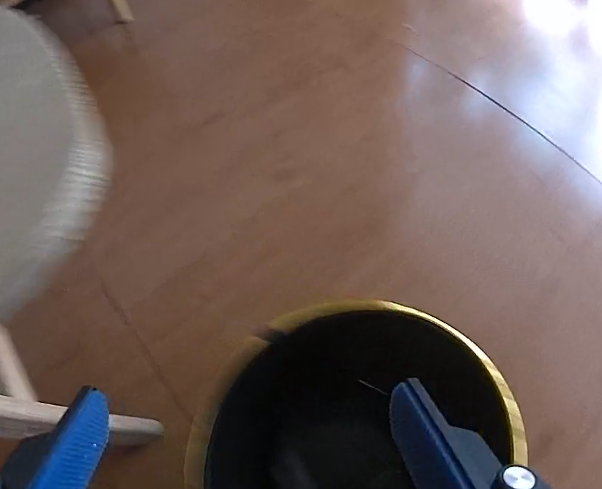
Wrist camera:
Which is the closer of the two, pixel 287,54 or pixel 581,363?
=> Pixel 581,363.
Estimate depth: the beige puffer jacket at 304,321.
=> Beige puffer jacket not found.
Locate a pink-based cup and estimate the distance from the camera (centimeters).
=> No pink-based cup in this image.
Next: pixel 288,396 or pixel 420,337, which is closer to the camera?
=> Pixel 420,337.
